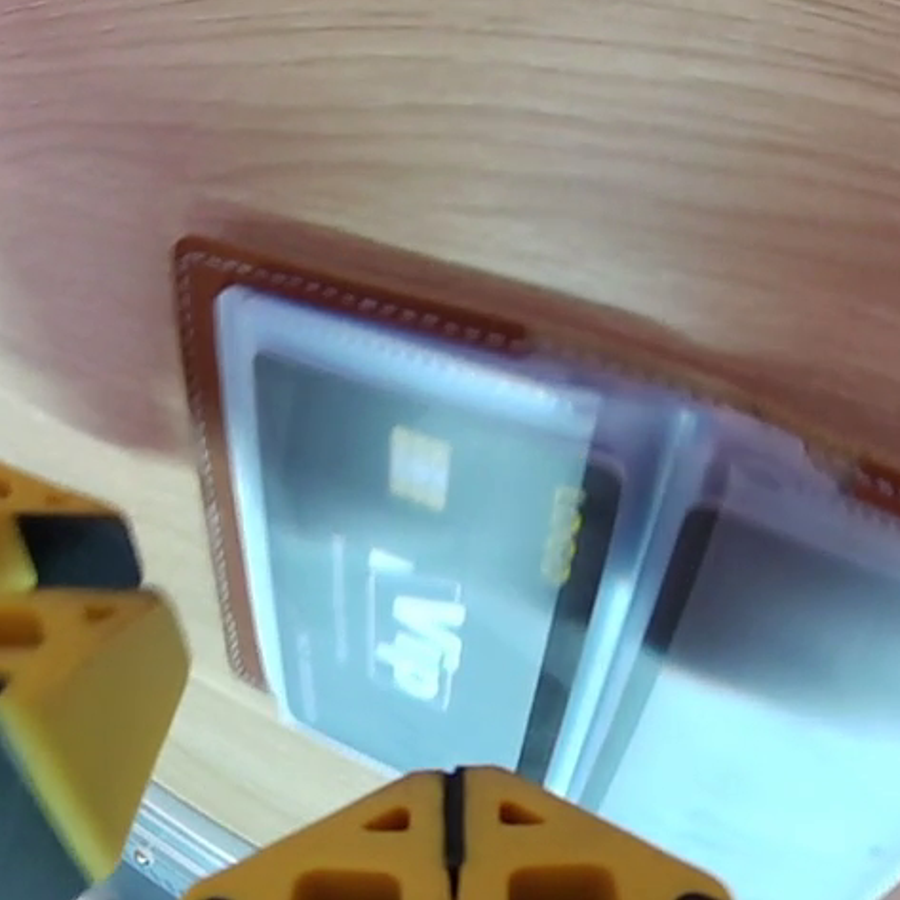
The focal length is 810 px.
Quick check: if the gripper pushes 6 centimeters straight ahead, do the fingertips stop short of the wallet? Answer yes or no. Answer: No.
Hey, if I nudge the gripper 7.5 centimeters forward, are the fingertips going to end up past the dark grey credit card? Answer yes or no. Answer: Yes.
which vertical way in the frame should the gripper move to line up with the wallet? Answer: Up.
